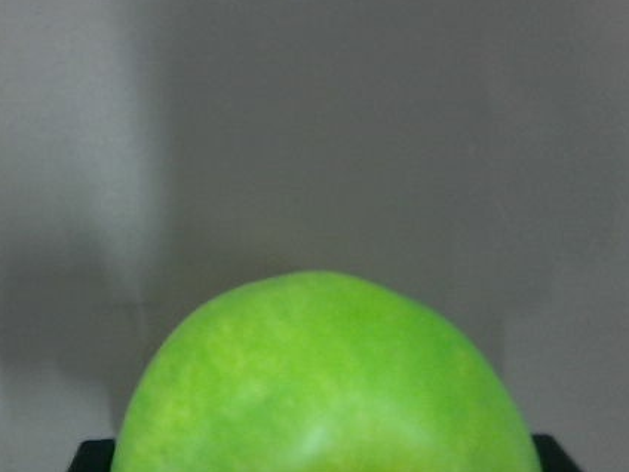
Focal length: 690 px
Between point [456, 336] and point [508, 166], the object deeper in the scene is point [508, 166].
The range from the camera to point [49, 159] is 149 mm.
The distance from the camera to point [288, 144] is 156 mm.
